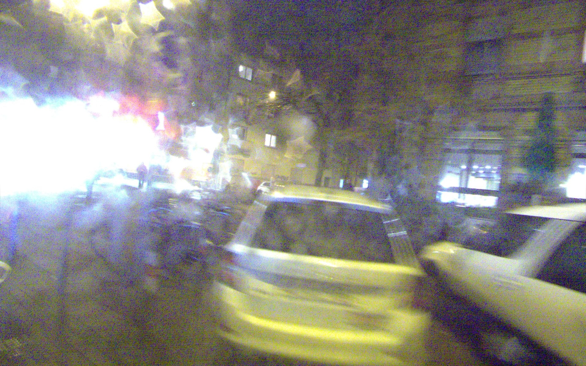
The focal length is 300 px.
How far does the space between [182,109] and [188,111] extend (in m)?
0.06

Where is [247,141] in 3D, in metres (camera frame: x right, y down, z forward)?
(-4.97, -5.18, 32.37)

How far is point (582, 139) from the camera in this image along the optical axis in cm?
865

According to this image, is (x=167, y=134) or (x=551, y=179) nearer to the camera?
(x=551, y=179)

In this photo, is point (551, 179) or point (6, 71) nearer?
point (551, 179)

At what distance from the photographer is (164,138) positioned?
28176 mm

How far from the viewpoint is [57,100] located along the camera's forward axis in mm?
25370

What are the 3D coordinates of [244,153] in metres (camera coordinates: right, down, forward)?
(-5.29, -3.89, 32.13)

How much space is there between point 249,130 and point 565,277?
105 feet

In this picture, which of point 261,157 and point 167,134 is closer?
point 167,134

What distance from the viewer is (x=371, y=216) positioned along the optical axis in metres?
2.45

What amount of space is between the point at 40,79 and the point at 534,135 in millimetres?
30728

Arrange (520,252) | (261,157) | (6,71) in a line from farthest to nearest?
(261,157) → (6,71) → (520,252)

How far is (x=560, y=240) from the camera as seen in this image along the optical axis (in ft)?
7.60

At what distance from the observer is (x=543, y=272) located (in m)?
2.38

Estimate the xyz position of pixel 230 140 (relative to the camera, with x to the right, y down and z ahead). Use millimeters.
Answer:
(-6532, -5048, 31008)

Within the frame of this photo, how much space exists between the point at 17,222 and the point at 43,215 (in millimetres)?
776

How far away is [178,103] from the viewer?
2897 mm

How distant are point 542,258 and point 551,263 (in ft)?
0.41

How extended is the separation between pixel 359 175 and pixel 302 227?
40.9 m

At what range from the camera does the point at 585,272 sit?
2161mm

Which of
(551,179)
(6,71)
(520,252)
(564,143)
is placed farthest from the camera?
(6,71)

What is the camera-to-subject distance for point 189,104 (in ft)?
9.91
